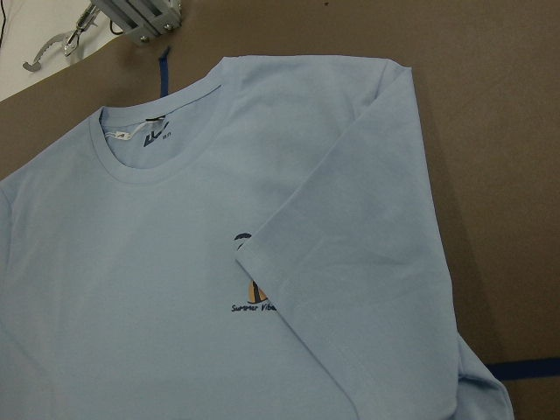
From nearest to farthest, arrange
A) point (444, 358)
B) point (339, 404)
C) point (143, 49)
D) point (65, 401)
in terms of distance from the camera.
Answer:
1. point (444, 358)
2. point (339, 404)
3. point (65, 401)
4. point (143, 49)

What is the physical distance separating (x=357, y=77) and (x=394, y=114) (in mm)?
51

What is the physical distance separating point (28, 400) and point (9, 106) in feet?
1.271

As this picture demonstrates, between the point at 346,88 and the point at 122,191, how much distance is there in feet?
0.800

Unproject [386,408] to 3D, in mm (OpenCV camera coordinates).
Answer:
(66, 125, 253)

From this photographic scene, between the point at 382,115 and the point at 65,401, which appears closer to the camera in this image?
the point at 382,115

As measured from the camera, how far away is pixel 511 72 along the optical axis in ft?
0.945

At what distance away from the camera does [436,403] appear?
0.243 meters

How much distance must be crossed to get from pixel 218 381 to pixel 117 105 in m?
0.319

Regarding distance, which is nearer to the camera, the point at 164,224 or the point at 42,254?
the point at 164,224

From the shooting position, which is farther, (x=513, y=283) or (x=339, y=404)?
(x=339, y=404)

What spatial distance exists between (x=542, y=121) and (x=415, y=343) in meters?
0.171

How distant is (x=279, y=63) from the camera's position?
37.7 centimetres

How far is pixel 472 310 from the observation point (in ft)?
0.832

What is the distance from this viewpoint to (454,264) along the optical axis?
265 millimetres

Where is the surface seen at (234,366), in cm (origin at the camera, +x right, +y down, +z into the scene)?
(-3.5, 11.9, 30.7)

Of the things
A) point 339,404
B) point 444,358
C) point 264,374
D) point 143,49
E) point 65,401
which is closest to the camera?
point 444,358

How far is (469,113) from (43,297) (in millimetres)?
429

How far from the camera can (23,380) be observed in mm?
391

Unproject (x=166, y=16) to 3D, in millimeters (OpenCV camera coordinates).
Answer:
(-121, -204, 427)

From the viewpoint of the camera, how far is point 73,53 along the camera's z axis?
70.4 centimetres

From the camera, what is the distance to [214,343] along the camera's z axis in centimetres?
31.9

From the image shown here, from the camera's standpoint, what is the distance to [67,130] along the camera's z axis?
0.481 meters
